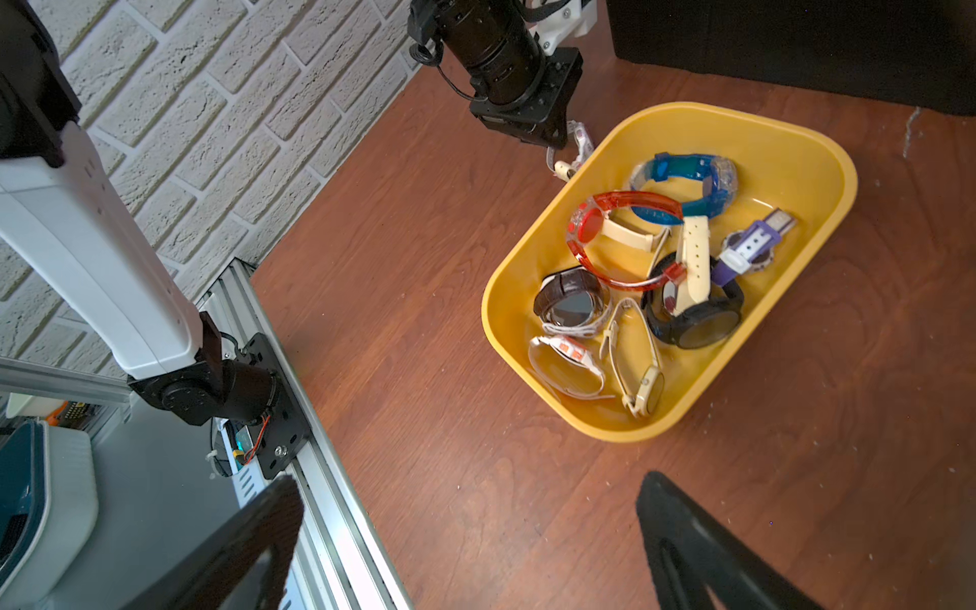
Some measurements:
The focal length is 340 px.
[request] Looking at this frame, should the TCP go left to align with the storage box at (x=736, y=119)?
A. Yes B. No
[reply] B.
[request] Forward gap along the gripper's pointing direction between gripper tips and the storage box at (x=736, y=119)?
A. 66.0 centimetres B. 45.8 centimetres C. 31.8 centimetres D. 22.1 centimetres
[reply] D.
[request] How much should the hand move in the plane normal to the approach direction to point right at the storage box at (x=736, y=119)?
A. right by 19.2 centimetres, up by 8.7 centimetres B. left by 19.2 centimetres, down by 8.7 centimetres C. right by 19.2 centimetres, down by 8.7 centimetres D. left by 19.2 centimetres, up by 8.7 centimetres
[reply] A.
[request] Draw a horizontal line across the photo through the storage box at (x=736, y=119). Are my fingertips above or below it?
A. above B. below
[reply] B.
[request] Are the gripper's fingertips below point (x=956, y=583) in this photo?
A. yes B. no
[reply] B.
